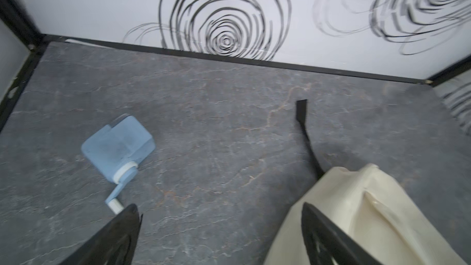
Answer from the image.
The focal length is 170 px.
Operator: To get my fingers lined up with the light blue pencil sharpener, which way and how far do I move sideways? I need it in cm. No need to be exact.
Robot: 15 cm left.
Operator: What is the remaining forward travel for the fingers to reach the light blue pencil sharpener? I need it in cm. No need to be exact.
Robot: About 14 cm.
